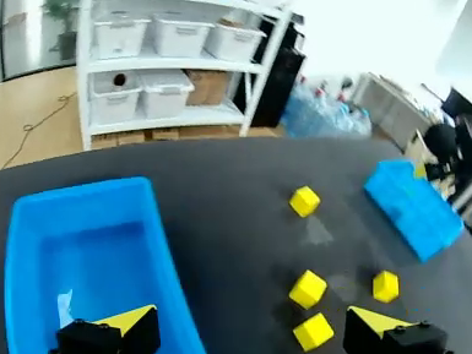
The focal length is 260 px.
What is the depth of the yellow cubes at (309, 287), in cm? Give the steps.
Real size ≈ 4.1 cm
Endpoints: (299, 304), (317, 276)
Size in pixels = √((317 − 299)² + (304 − 276)²) = 33 px
Distance = focal length × real size ÷ size in pixels = 260 × 4.1 ÷ 33 = 32.3 cm
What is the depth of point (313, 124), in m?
1.804
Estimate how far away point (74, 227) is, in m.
0.265
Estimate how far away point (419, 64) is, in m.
2.436
